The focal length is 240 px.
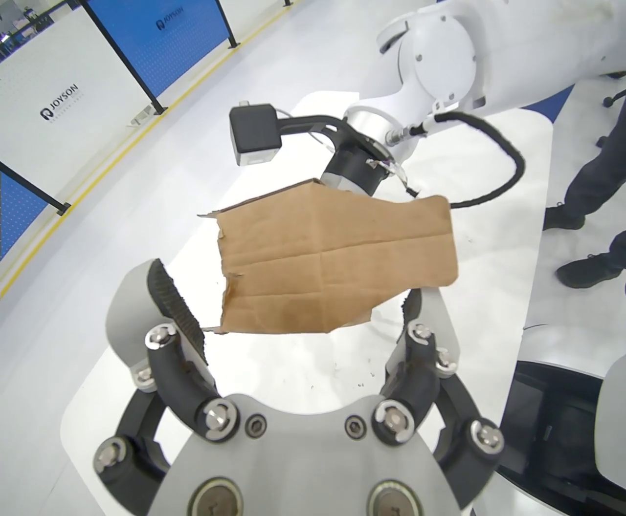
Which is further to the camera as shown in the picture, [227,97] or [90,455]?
[227,97]

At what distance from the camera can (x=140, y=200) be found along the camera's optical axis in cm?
174.5

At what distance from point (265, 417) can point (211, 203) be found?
5.458ft

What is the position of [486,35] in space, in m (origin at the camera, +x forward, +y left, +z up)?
(0.177, -0.155, 0.192)

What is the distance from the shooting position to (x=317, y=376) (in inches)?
12.81

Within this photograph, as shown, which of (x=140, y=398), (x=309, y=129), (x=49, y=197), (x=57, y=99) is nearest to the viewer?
(x=140, y=398)

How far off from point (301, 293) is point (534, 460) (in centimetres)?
81.9

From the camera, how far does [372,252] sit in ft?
0.37

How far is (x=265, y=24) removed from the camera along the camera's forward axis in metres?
2.99

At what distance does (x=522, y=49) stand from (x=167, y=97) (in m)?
3.24

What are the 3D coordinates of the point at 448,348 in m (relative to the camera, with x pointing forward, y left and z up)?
(0.086, -0.054, -0.032)

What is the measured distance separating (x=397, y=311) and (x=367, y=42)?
2817 mm

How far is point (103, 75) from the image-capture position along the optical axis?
6.184ft

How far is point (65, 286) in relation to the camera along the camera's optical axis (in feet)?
4.92

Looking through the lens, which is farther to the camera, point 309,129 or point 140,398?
point 309,129

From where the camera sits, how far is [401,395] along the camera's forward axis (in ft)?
0.23

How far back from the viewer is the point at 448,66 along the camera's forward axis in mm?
189

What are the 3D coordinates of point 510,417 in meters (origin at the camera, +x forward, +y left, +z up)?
(0.553, -0.528, -0.397)

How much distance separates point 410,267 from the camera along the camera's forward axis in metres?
0.11

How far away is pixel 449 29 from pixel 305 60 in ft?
8.79

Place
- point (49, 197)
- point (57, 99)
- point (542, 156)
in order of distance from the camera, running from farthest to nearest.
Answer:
point (49, 197)
point (57, 99)
point (542, 156)

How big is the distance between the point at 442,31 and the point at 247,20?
402.8 cm
